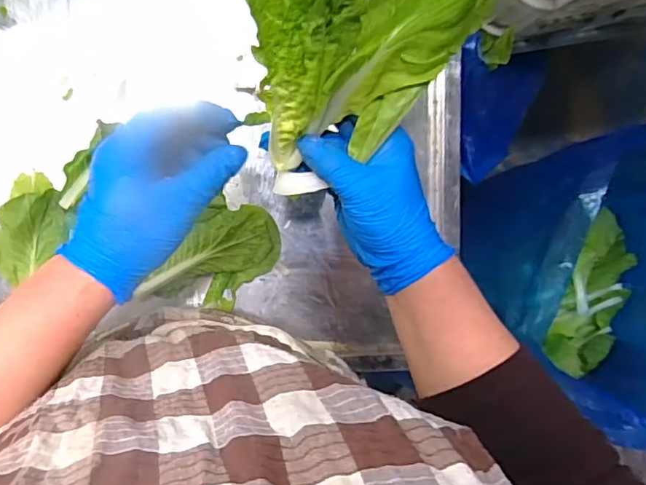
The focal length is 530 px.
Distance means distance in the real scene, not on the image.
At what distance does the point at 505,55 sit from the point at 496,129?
8.8 cm

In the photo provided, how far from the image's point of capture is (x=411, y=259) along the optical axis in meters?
0.398

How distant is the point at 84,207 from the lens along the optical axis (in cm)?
31.1

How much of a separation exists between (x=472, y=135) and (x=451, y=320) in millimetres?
361

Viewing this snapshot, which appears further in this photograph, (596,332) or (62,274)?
(596,332)

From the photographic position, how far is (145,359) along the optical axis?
0.322 metres

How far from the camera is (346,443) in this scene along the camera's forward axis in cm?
23.6

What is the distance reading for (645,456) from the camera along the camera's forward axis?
3.035 ft

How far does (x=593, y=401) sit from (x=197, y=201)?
549mm

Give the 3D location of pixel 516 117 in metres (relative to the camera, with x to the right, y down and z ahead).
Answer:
(0.230, -0.153, 0.735)

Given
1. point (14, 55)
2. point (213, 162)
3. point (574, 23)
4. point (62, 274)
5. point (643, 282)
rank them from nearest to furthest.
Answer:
point (62, 274) < point (213, 162) < point (14, 55) < point (574, 23) < point (643, 282)

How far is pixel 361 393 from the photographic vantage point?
0.274 metres

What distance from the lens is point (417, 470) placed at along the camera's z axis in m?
0.227

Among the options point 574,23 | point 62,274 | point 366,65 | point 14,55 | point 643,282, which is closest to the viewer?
point 62,274

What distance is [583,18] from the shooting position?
0.732m

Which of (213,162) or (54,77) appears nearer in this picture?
(213,162)

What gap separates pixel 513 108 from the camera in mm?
715

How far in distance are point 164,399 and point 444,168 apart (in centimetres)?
42.4

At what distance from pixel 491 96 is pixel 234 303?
379 mm

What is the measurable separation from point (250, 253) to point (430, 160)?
0.221 meters

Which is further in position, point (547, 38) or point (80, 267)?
point (547, 38)

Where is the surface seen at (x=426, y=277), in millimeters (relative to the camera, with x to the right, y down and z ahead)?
(70, 26, 407)

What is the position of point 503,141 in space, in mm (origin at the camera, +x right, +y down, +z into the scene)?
(217, -125, 742)
